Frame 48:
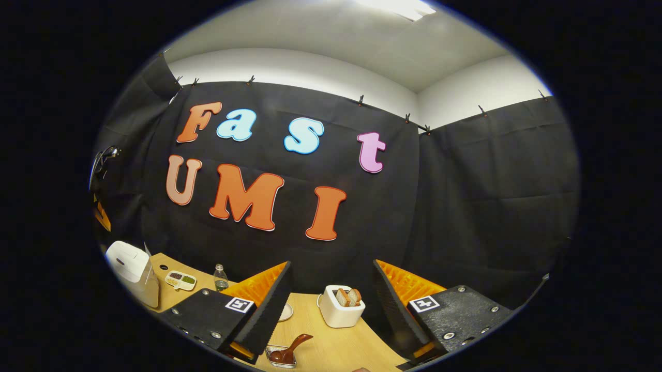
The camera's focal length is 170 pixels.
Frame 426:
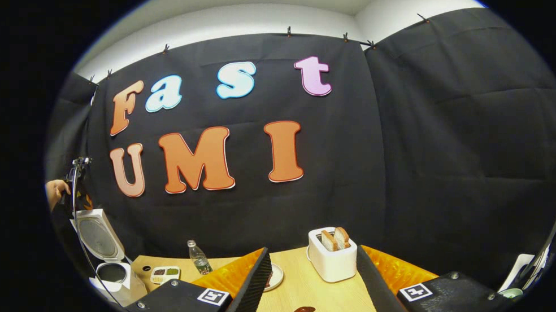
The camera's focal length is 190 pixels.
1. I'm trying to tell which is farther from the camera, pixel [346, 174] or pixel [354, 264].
Out of pixel [346, 174] and pixel [354, 264], the one further from the camera is pixel [346, 174].
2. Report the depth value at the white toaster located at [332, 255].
The camera is separated from the white toaster located at [332, 255] by 430 millimetres.
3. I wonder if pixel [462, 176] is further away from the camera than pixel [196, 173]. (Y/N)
N.
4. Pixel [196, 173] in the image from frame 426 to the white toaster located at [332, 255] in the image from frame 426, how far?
Between pixel [196, 173] in the image from frame 426 and the white toaster located at [332, 255] in the image from frame 426, the distance is 672 millimetres.
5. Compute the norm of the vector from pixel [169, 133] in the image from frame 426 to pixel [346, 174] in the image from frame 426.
The segment joining pixel [169, 133] in the image from frame 426 and pixel [346, 174] in the image from frame 426 has a length of 911 millimetres.
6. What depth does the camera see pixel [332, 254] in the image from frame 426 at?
The distance from the camera to pixel [332, 254] in the image from frame 426 is 432 millimetres.
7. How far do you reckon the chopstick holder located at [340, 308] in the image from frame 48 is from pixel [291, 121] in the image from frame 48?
The Euclidean distance from the chopstick holder located at [340, 308] in the image from frame 48 to pixel [291, 121] in the image from frame 48 measures 1018 millimetres.
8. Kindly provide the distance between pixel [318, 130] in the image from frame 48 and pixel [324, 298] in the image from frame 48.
The estimated distance from pixel [324, 298] in the image from frame 48 to pixel [318, 130] in the image from frame 48 is 946 millimetres.
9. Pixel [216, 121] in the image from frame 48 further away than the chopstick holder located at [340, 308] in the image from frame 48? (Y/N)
Y.
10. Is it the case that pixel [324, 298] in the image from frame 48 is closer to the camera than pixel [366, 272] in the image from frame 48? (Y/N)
Y.
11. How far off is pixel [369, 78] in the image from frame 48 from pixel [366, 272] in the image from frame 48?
The distance of pixel [366, 272] in the image from frame 48 from pixel [369, 78] in the image from frame 48 is about 2185 millimetres.
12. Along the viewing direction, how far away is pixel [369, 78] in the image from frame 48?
From the lens, pixel [369, 78] in the image from frame 48 is about 1518 millimetres away.
